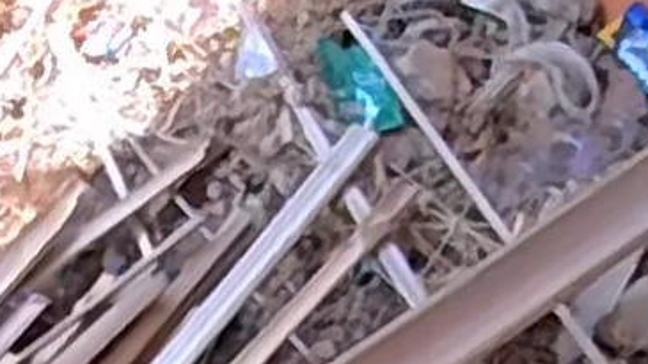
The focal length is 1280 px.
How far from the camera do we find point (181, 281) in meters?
1.02

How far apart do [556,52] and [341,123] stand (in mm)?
202

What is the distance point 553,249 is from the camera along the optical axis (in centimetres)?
43.2

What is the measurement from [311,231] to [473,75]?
0.680ft

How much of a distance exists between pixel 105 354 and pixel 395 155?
30.5 centimetres

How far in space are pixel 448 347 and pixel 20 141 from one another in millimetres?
819

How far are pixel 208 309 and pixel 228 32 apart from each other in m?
0.33

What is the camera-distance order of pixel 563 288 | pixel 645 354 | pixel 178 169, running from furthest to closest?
pixel 178 169, pixel 645 354, pixel 563 288

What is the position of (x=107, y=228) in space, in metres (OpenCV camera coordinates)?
(-0.183, 0.039, 1.079)

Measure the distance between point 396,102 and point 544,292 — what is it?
2.333 ft

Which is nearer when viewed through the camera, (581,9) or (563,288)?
(563,288)

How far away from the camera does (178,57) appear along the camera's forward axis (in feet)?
3.96

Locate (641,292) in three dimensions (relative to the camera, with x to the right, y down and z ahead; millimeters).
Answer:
(246, 85, 988)

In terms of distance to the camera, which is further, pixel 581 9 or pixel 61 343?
pixel 581 9

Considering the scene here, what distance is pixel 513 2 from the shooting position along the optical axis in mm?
1197

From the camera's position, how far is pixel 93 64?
121.3 cm

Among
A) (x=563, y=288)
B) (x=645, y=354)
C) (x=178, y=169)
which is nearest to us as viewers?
(x=563, y=288)

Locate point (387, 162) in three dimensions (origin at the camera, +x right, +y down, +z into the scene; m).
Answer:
(0.054, -0.017, 1.085)

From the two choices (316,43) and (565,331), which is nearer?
(565,331)

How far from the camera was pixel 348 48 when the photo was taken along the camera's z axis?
1.17 metres

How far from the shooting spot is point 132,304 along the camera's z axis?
3.221 ft

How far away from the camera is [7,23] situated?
4.078 ft

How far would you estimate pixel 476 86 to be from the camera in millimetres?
1125
